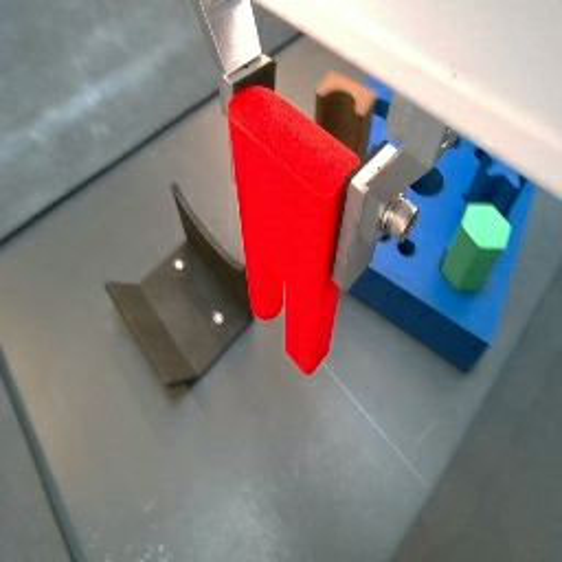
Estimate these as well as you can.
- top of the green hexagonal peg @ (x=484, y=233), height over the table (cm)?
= 10.0
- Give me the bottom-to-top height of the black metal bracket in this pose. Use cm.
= 5.9
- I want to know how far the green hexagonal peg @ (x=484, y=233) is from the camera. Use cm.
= 29.0
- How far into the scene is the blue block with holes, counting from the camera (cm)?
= 33.1
